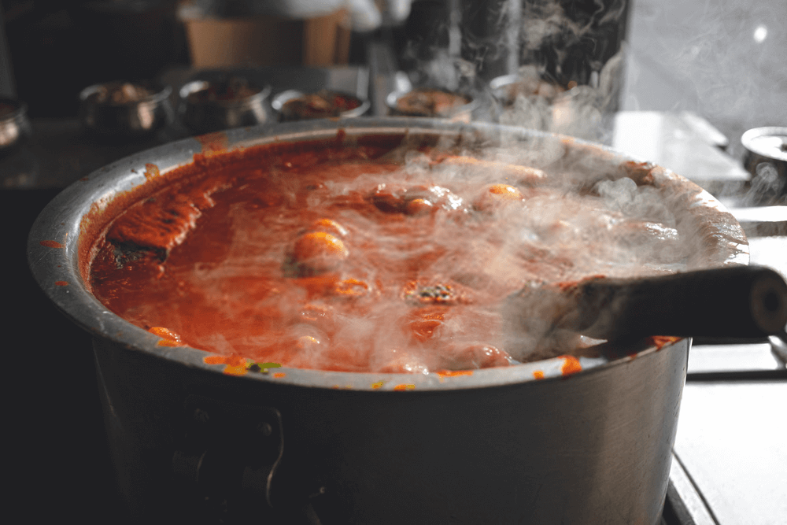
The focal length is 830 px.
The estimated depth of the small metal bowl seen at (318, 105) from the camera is 97.5 centimeters.
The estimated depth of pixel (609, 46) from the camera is 95.0 centimeters.
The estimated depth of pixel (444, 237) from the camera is 59.5 centimeters.
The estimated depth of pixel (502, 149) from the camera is 65.8 centimeters.
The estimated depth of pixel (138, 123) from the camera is 99.2 centimeters.
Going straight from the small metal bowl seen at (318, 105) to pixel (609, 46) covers 34.2 centimeters.
